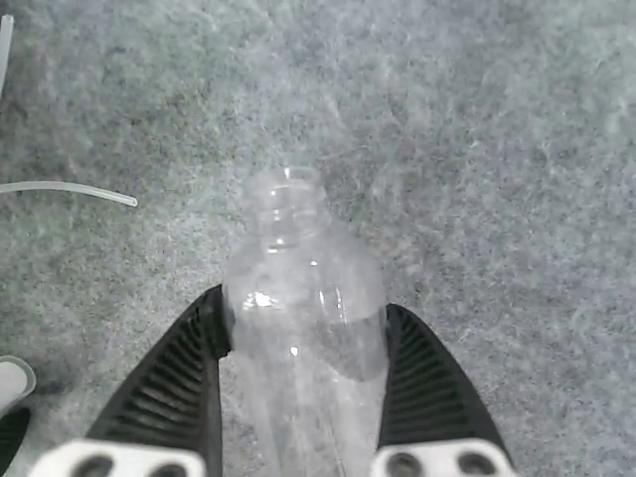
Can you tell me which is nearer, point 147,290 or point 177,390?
point 177,390

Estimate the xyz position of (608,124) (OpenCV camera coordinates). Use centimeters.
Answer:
(10.7, -4.4, 17.2)

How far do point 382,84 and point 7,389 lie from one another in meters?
0.193

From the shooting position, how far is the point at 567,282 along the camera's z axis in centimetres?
17.8

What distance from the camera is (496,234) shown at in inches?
6.93

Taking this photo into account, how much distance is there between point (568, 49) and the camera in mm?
169

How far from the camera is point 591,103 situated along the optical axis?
0.561 feet

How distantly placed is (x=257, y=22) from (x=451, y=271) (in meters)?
0.121

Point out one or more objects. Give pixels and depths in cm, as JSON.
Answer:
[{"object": "loose thin tube", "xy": [71, 187], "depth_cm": 17.3}]

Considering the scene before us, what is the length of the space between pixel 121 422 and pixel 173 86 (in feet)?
0.424

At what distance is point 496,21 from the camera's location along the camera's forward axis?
168 millimetres

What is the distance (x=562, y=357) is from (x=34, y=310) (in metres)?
0.214

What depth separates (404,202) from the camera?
0.175 metres

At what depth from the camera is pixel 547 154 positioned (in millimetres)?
173

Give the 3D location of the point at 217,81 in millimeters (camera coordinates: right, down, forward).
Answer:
(-42, -60, 171)

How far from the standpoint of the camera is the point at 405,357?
4.12 inches
